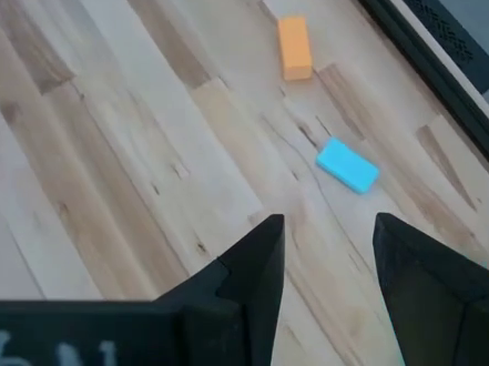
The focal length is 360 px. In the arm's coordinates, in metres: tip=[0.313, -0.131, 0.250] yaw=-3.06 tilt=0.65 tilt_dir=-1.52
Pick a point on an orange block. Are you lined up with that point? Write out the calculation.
Orange block: pixel (294, 48)
Going straight down, the gripper lands at: (300, 262)
Error right in the image ≈ -0.008 m
Error up in the image ≈ 0.216 m
Image right, in the arm's axes = (cos(yaw), sin(yaw)) = (cos(-3.06), sin(-3.06)) = (-0.997, -0.082)
Image up, in the arm's axes = (-sin(yaw), cos(yaw)) = (0.082, -0.997)
Move = error right × image right + error up × image up = -0.008 × (-0.997, -0.082) + 0.216 × (0.082, -0.997) = (0.026, -0.215) m
Goal = tip + move = (0.313, -0.131) + (0.026, -0.215) = (0.339, -0.346) m
Length of the move = √(0.026² + (-0.215)²) = 0.217 m
Lined up (within 0.02 m)? 0.217 ≥ 0.02, so no
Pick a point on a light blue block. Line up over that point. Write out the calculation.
Light blue block: pixel (347, 166)
Going straight down, the gripper lands at: (300, 262)
Error right in the image ≈ 0.048 m
Error up in the image ≈ 0.093 m
Image right, in the arm's axes = (cos(yaw), sin(yaw)) = (cos(-3.06), sin(-3.06)) = (-0.997, -0.082)
Image up, in the arm's axes = (-sin(yaw), cos(yaw)) = (0.082, -0.997)
Move = error right × image right + error up × image up = 0.048 × (-0.997, -0.082) + 0.093 × (0.082, -0.997) = (-0.040, -0.097) m
Goal = tip + move = (0.313, -0.131) + (-0.040, -0.097) = (0.273, -0.228) m
Length of the move = √((-0.040)² + (-0.097)²) = 0.105 m
Lined up before the move (within 0.02 m)? 0.105 ≥ 0.02, so no
